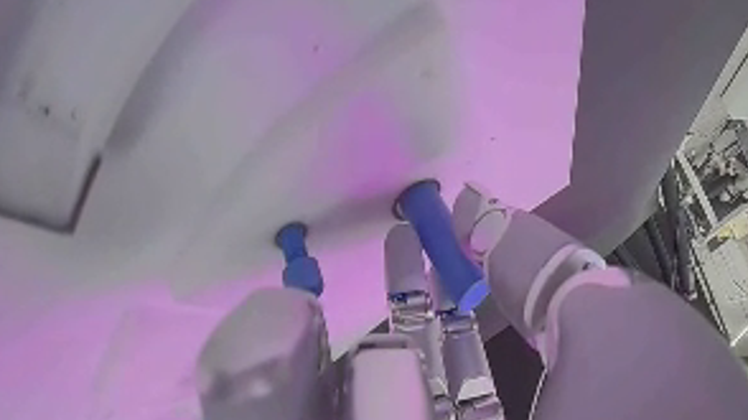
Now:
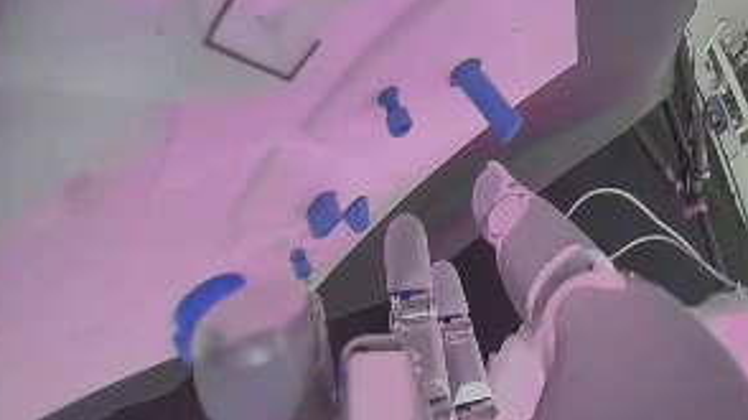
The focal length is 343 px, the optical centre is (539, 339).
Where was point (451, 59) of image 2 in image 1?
[396, 180]
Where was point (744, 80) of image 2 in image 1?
[709, 189]
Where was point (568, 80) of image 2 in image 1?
[553, 207]
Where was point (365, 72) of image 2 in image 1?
[244, 198]
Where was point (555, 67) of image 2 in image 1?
[542, 192]
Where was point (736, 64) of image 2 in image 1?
[701, 175]
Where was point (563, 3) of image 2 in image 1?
[561, 102]
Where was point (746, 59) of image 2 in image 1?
[710, 169]
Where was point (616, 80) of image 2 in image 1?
[607, 203]
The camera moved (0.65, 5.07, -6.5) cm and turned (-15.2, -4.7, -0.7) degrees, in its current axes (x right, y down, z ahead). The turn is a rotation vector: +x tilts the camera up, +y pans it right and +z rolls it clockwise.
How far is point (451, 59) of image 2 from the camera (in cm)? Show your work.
Same point in image 1: (396, 180)
Lens distortion: too large to triangulate
Estimated depth ≈ 16.6 cm
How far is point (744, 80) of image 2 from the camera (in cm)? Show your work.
Same point in image 1: (709, 189)
Lens distortion: too large to triangulate
Estimated depth ≈ 248.5 cm
